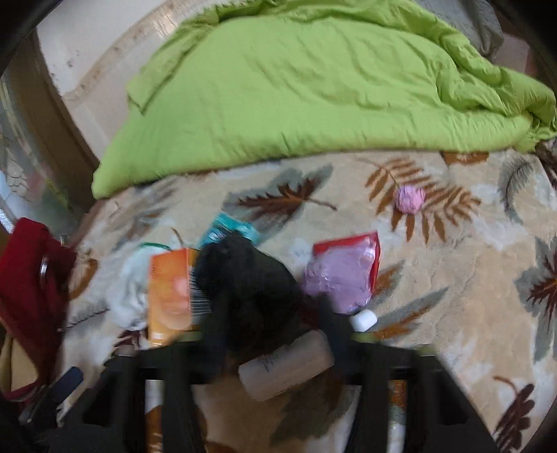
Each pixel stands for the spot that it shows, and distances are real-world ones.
1. The spot at [395, 255] from the spot at [286, 136], distance? Roughly is fine.
23 centimetres.
2. How much distance separates the camera from the spot at [185, 268]? Roughly is fine.
14 centimetres.
3. The spot at [320, 403] is further than the spot at [336, 347] by how much? Roughly is fine.
3 centimetres.
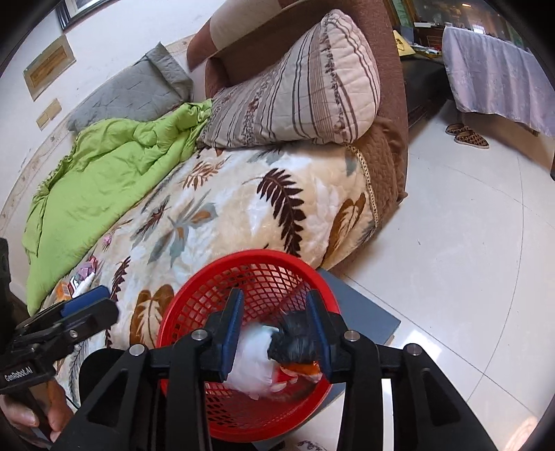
4. The spot at [191, 90] from the spot at [100, 260], distance? Roughly is fine.
85 centimetres.
5. How much distance separates the camera from the spot at [100, 260]? Roughly is fine.
46 centimetres.
6. The spot at [367, 321] is further than the spot at [131, 396] by how much? Roughly is fine.
26 centimetres.
